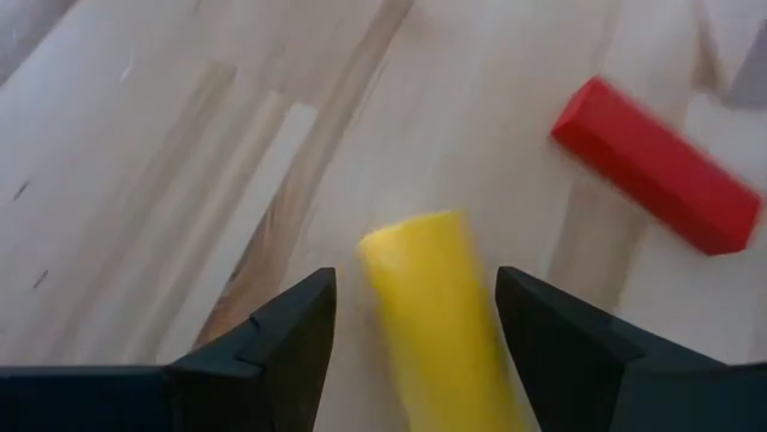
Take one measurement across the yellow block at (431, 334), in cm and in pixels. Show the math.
Physical size ≈ 3.0 cm
Opposite edges: (390, 346), (492, 317)
Apparent size = √((492 − 390)² + (346 − 317)²) = 106 px
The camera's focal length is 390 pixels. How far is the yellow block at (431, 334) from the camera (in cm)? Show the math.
Depth = focal length × physical size ÷ apparent size = 390 × 3.0 ÷ 106 = 11.0 cm
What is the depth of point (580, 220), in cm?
13.7
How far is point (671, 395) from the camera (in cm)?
5.0
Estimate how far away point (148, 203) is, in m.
0.114
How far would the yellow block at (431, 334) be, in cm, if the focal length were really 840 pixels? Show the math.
Depth = focal length × physical size ÷ apparent size = 840 × 3.0 ÷ 106 = 23.8 cm
